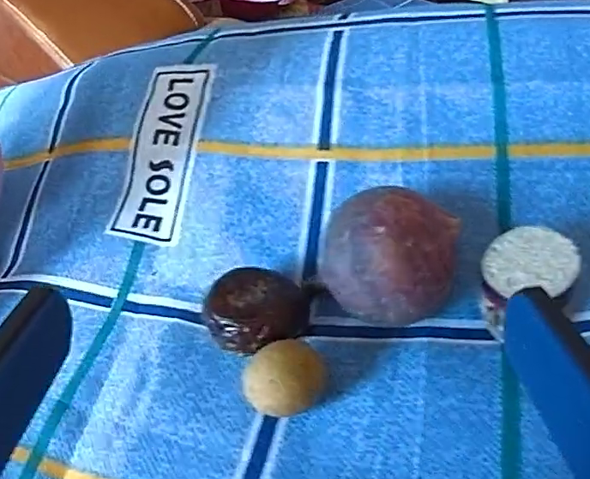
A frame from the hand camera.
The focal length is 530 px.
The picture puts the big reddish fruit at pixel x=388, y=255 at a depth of 16.5 centimetres.
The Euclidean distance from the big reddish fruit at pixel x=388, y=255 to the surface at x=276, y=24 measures 16.7 centimetres.
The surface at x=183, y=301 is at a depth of 21.6 centimetres.
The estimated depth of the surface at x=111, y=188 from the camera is 24.9 centimetres.
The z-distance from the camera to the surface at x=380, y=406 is 16.9 centimetres.
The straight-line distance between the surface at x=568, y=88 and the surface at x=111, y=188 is 22.4 centimetres.
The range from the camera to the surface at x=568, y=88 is 20.9 centimetres.
